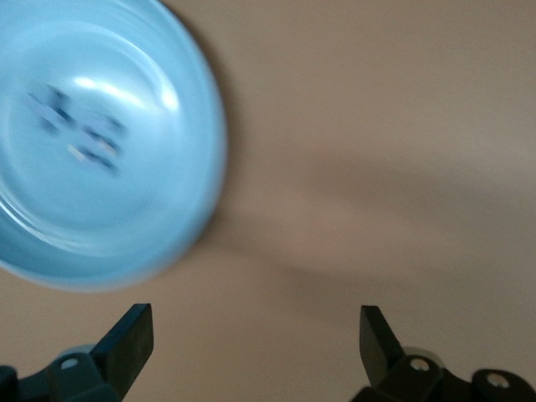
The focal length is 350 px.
Need the left-right offset of the blue plate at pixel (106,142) wrt the fingertips. Use mm. left by 102 mm
Still short of the blue plate after the jaws advance 100 mm straight ahead? no
in my own camera frame should I move up or down so I'm pointing straight at the blue plate up
